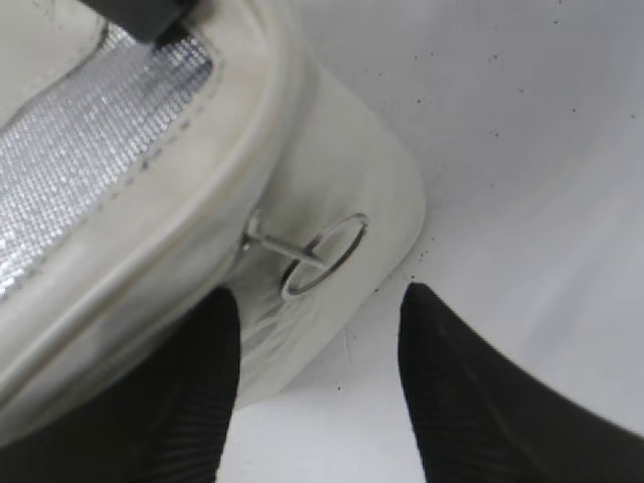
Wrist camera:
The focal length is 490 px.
Depth reading at the spot at 614,113?
A. 0.26 metres
B. 0.17 metres
C. 0.11 metres
B.
Distance from the spot at 495,105 to the spot at 614,113? Round it.
0.04 metres.
More than 0.3 metres between the camera and the spot at 333,194?
A. Yes
B. No
B.
From this vantage point, how far off is the spot at 495,105?
A. 0.19 metres
B. 0.54 metres
C. 0.38 metres
D. 0.27 metres
A.
So how far away from us is the spot at 264,142 in this picture?
A. 0.04 metres
B. 0.08 metres
C. 0.02 metres
B.
The spot at 15,361 and the spot at 439,207: which of them is farther from the lens?
A. the spot at 439,207
B. the spot at 15,361
A.
Give me the depth of the spot at 227,239.
A. 0.17 metres
B. 0.09 metres
C. 0.31 metres
D. 0.58 metres
B.
